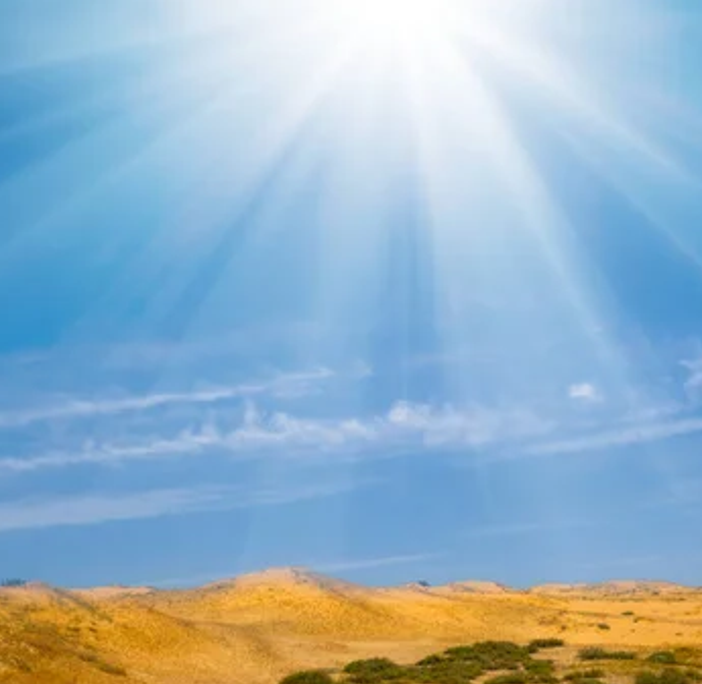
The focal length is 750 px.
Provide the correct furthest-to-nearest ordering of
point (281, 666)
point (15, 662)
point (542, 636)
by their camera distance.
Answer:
1. point (542, 636)
2. point (281, 666)
3. point (15, 662)

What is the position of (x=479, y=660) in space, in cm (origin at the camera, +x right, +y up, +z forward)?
(639, -1596, 3580)

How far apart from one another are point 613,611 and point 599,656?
43379 mm

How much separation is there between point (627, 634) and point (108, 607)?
32368 millimetres

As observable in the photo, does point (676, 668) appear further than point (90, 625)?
No

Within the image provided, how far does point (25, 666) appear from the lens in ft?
88.2

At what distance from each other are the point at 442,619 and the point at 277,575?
20.2m

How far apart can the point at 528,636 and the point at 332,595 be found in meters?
18.5

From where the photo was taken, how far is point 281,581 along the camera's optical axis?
227 feet

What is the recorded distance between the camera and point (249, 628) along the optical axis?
5088 centimetres

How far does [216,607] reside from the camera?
202ft

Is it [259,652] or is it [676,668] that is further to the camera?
[259,652]

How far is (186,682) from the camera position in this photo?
29.6 metres

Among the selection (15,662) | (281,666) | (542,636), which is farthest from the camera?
(542,636)

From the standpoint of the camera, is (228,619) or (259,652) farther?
(228,619)

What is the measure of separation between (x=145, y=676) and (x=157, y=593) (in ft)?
168

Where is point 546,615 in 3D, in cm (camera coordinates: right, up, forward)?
(1725, -2438, 6327)

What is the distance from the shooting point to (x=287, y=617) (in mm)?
55859

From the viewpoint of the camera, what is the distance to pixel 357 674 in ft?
106

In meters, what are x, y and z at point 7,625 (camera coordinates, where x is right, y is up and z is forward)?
(-14.37, -12.19, 32.52)

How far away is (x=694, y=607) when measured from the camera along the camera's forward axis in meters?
69.9

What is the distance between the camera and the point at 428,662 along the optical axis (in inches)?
1426

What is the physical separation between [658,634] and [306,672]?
27.4m
